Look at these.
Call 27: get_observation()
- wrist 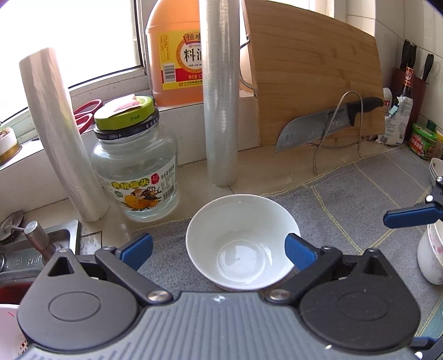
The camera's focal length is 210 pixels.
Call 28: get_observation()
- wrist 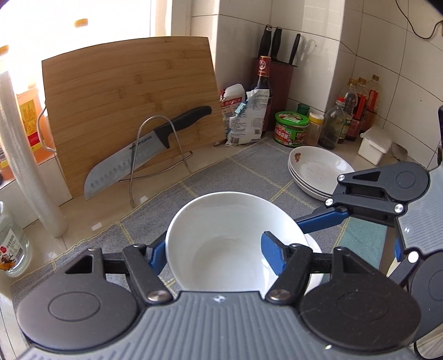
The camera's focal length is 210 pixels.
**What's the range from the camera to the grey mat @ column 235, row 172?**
about 46.4 cm

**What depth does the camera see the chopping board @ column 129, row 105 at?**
about 32.1 cm

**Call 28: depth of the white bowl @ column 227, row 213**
about 17.6 cm

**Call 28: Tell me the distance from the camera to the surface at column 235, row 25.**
about 44.9 cm

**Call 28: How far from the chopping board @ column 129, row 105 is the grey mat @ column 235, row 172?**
about 26.5 cm

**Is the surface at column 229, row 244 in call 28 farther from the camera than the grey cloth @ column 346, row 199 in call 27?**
nope

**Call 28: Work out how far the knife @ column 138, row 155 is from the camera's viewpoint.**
about 34.7 cm

